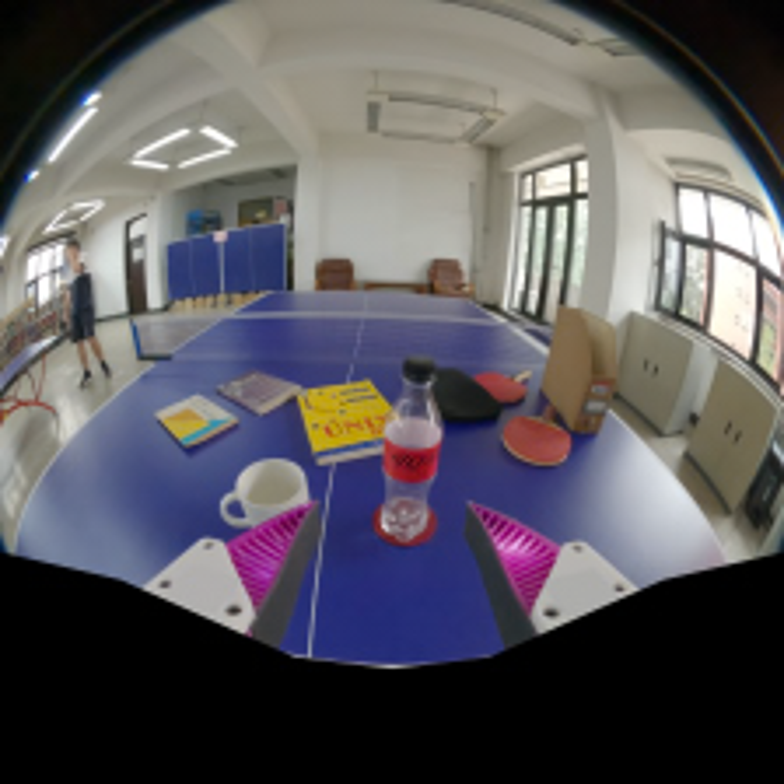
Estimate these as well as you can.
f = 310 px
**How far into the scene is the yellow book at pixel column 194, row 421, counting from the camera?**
56.7 centimeters.

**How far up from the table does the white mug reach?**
9.6 centimeters.

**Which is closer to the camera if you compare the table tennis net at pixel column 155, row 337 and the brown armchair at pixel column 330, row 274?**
The table tennis net.

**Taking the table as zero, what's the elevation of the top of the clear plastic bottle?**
24.1 centimeters.

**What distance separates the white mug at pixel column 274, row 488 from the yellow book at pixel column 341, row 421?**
23.6 centimeters.

